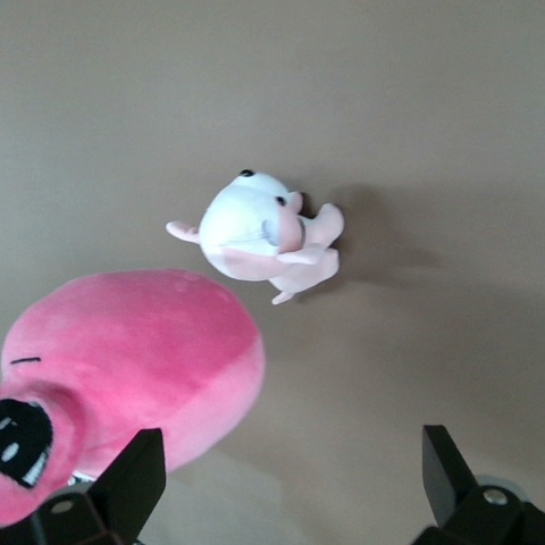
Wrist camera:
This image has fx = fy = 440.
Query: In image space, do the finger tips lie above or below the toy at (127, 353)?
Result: Below.
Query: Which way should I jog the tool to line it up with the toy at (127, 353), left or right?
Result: Left.
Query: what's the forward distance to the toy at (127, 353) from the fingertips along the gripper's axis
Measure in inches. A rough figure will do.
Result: 3 in.
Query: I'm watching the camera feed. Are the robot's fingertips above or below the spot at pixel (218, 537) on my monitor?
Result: Above.
